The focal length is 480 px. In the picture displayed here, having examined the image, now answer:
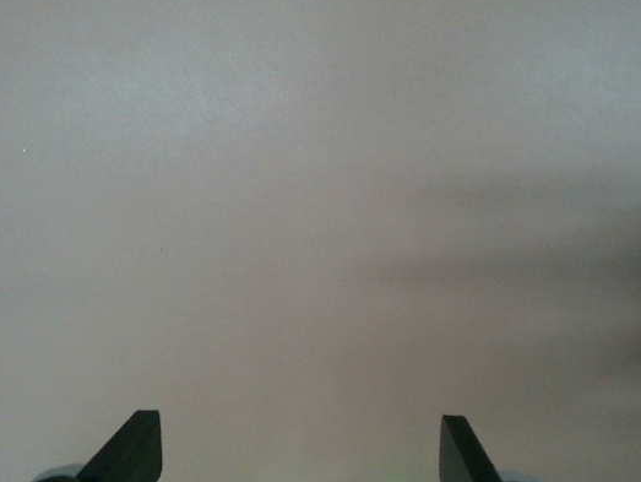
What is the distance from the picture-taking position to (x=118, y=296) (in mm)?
642

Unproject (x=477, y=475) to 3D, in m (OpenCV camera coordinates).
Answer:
(0.038, 0.057, 0.112)

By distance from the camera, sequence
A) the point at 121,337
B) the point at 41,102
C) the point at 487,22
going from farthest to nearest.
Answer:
the point at 121,337 → the point at 41,102 → the point at 487,22

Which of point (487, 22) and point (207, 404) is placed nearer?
point (487, 22)

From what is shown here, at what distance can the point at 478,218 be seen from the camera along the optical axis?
0.601m

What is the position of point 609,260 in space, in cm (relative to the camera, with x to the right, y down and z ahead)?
(37.6, 2.5, 60.4)

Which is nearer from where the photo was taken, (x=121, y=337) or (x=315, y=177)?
(x=315, y=177)

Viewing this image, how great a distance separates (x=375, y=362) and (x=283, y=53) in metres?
0.413

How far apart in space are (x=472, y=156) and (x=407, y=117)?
94 millimetres

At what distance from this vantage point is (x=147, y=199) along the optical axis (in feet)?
2.013

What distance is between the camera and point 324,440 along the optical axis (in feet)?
2.218

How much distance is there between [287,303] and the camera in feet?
2.081

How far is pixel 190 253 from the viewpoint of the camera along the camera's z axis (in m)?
0.626

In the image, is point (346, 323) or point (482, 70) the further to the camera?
point (346, 323)

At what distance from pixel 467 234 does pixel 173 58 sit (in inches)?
16.56

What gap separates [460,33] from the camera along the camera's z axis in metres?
0.558

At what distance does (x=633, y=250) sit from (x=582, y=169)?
12.9cm

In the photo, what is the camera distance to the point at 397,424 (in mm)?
665

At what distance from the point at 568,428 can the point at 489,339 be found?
0.608ft

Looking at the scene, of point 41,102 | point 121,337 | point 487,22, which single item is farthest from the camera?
point 121,337

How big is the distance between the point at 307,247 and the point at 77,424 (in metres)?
0.433

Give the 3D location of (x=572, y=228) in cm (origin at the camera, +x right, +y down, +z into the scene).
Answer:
(32.3, -1.6, 59.8)

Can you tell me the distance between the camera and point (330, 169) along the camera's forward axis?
59.6cm
